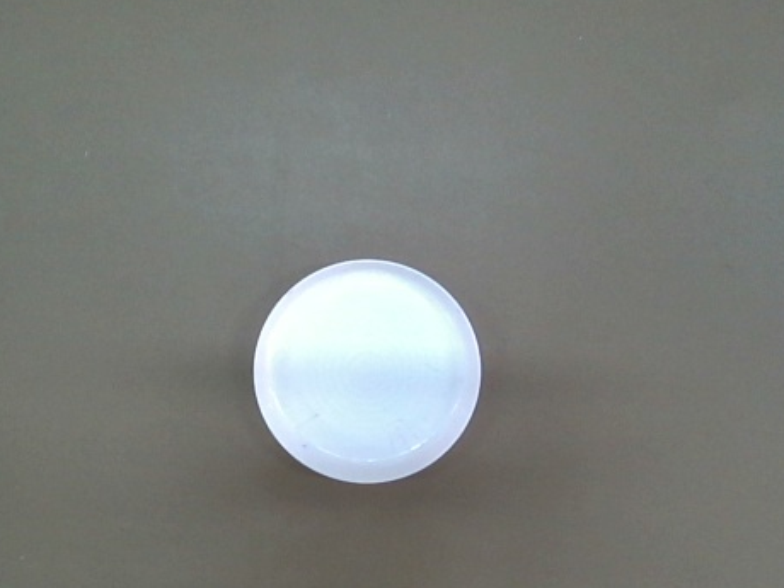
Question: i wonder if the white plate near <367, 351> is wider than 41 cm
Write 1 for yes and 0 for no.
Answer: 0

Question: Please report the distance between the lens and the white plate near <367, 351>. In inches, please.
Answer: Maybe 21.4 in.

